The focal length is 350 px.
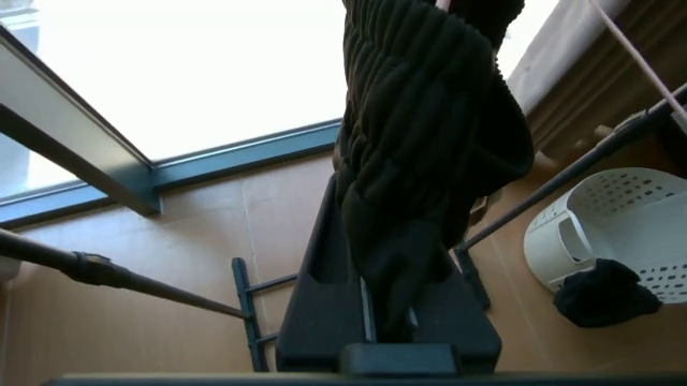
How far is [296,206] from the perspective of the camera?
1262 millimetres

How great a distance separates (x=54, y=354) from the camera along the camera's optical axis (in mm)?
1069

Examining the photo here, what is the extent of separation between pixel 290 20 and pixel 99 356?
114.1 centimetres

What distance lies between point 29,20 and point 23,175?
0.64m

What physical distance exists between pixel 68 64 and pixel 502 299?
4.556ft

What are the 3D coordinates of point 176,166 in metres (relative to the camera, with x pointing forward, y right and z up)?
(1.272, -0.594, 0.090)

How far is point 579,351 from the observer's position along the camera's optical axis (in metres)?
1.09

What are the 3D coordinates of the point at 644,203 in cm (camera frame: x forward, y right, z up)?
(106.9, 93.2, -3.7)

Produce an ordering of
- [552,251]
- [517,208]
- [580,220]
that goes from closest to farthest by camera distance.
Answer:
[517,208]
[552,251]
[580,220]

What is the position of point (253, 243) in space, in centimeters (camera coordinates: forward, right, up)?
(120.8, -29.7, -18.0)

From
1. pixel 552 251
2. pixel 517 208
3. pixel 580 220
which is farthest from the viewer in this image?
pixel 580 220

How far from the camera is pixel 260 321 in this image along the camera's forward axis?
1.11 meters

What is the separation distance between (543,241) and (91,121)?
133.5 centimetres

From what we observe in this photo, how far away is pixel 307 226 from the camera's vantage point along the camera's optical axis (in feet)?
4.06

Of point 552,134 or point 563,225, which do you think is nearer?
point 563,225

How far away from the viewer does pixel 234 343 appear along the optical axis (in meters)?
1.09

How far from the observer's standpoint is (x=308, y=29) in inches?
37.65

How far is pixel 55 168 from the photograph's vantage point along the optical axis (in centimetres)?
115.4

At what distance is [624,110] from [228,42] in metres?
1.35

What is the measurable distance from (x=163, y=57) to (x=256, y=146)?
1.494 feet

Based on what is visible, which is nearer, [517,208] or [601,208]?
[517,208]

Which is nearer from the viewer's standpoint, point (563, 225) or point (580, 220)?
point (563, 225)

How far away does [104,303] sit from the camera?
1.13 meters
